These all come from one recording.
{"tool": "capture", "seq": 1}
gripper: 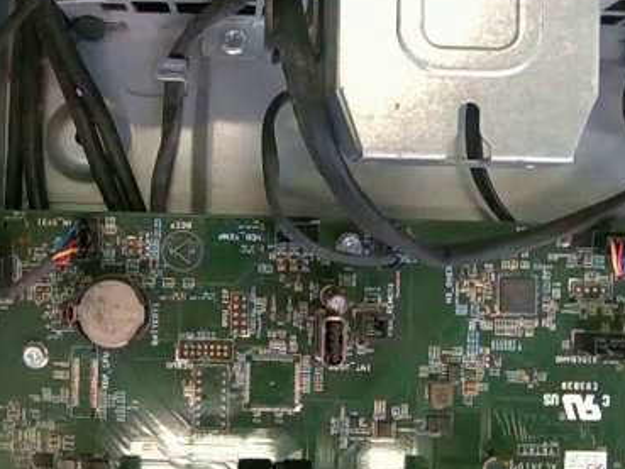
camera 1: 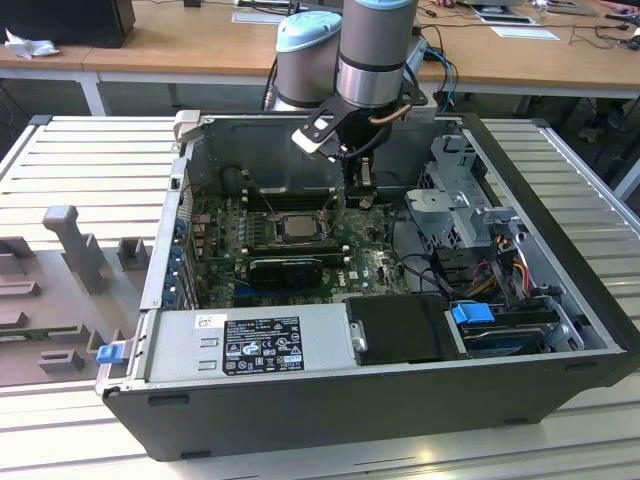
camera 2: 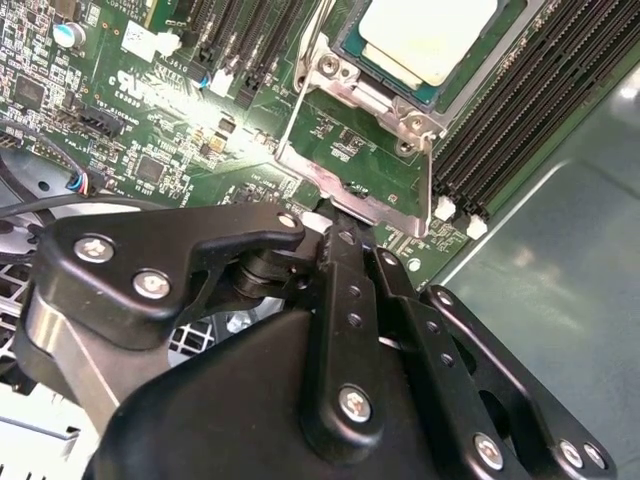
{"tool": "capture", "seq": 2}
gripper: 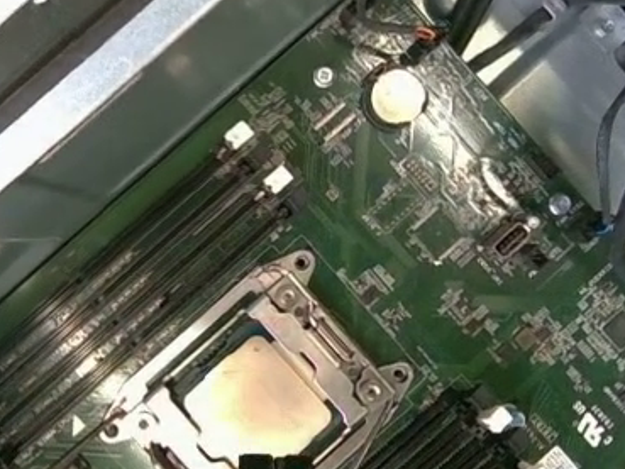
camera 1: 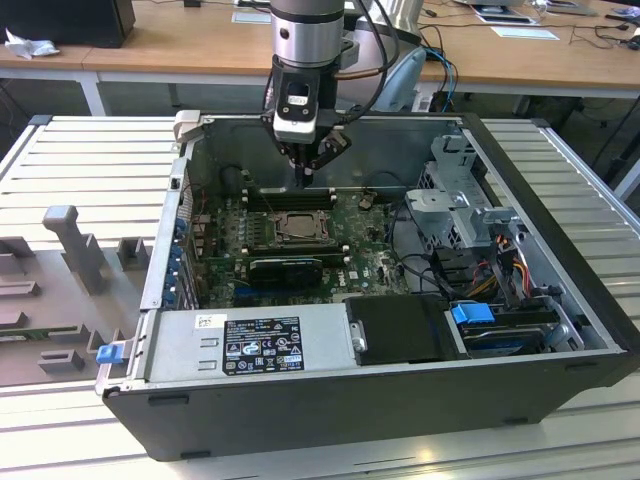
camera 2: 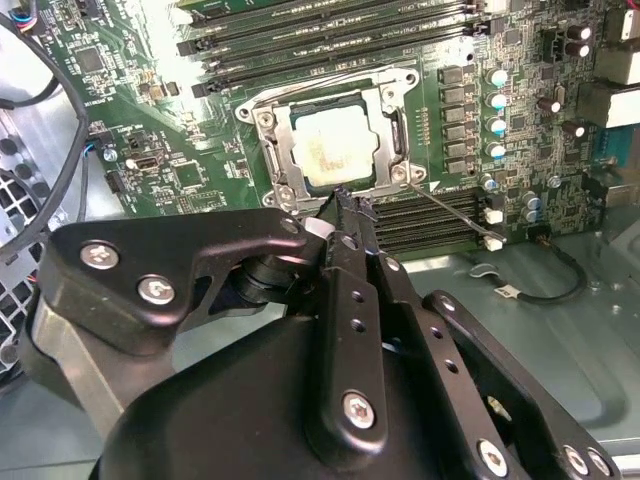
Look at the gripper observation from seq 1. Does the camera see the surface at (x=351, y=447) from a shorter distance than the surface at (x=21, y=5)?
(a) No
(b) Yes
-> a
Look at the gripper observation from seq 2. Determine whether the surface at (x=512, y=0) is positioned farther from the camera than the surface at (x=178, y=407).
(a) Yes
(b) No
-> a
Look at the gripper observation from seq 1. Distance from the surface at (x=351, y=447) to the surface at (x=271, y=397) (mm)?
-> 29 millimetres
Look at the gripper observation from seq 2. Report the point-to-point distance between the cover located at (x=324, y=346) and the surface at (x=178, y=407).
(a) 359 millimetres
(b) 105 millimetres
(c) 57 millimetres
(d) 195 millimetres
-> c
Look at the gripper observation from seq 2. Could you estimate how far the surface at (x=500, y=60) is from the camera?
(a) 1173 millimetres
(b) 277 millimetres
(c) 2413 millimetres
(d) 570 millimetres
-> b
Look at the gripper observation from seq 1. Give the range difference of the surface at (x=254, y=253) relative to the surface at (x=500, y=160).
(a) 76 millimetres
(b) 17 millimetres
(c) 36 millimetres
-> a
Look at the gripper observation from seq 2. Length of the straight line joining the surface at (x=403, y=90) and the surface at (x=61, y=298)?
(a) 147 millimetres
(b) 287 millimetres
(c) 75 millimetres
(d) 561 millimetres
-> a
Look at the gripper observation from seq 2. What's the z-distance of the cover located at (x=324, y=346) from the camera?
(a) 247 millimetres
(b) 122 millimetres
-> a
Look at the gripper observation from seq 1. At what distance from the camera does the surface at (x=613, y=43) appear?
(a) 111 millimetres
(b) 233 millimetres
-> b
